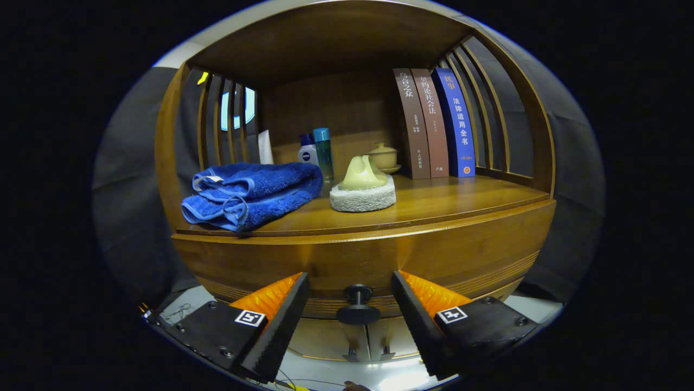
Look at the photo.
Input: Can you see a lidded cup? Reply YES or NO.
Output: YES.
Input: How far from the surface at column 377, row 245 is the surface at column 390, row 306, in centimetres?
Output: 7.5
